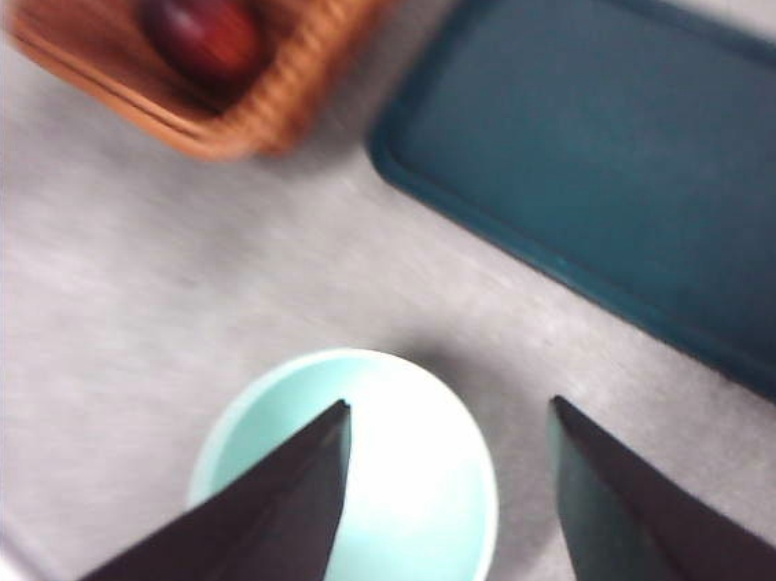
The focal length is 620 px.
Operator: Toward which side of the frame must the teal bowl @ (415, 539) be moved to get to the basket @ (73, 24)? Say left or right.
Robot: left
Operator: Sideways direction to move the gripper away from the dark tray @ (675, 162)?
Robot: left
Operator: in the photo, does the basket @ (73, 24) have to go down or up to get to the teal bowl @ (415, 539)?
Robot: down
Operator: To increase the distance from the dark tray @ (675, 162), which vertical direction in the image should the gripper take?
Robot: down
